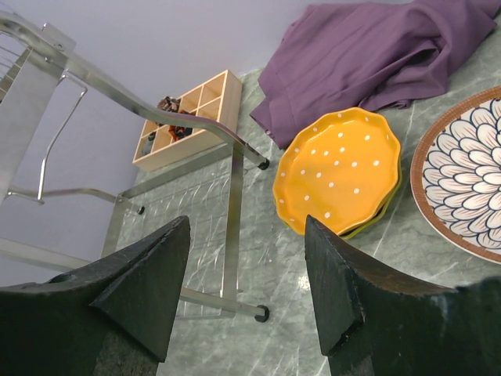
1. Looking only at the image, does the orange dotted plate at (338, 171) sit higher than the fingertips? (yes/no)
yes
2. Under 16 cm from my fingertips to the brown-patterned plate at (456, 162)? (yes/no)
no
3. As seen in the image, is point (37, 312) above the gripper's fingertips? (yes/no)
no
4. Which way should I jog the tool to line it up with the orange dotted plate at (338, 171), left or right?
right
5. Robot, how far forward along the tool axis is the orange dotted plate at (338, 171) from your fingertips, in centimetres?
about 21.3 cm
